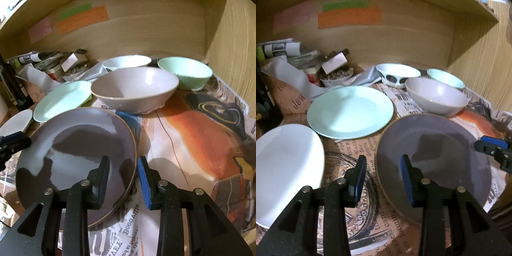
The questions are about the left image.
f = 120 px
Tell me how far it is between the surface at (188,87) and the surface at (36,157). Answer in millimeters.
~334 mm
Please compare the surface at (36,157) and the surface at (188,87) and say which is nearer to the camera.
the surface at (36,157)
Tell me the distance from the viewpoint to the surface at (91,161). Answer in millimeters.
~150 mm
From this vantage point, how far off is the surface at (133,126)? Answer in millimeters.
~192 mm
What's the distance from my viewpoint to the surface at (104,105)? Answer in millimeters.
~249 mm
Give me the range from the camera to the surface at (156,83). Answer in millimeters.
~242 mm
